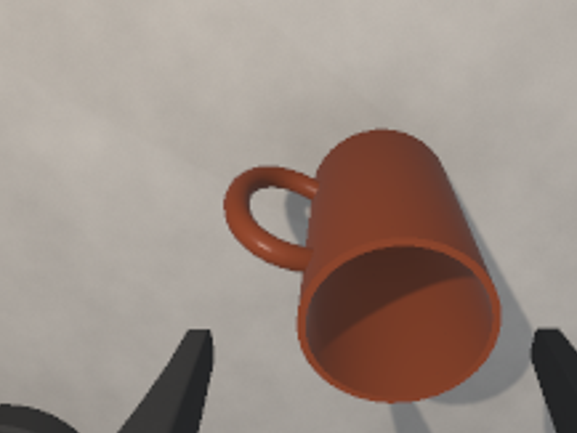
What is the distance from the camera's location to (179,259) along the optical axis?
1.054 ft

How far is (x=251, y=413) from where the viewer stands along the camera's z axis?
14.52 inches

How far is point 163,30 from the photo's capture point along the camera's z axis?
0.881ft

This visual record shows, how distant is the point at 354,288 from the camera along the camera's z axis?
0.268 metres

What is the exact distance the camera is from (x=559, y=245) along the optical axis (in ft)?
0.970

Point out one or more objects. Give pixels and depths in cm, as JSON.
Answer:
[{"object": "mug", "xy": [384, 296], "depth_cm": 26.6}]
